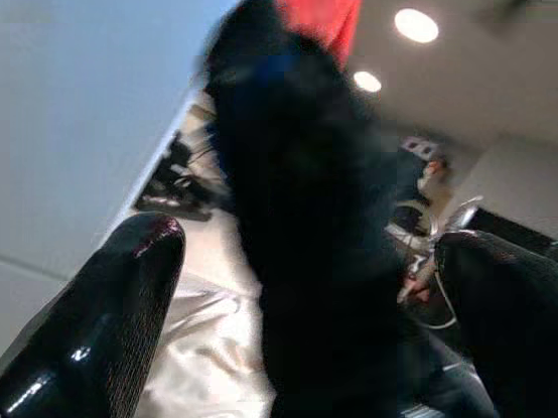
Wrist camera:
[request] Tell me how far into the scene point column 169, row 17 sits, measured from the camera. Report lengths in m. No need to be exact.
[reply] 0.24 metres
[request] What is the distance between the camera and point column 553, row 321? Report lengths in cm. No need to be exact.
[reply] 7 centimetres
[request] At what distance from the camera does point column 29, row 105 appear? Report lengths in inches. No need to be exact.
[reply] 9 inches
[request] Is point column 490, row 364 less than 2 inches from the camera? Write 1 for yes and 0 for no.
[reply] 0
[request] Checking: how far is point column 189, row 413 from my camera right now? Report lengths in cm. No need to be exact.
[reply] 29 centimetres
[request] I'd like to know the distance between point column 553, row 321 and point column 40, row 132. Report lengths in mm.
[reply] 250 millimetres
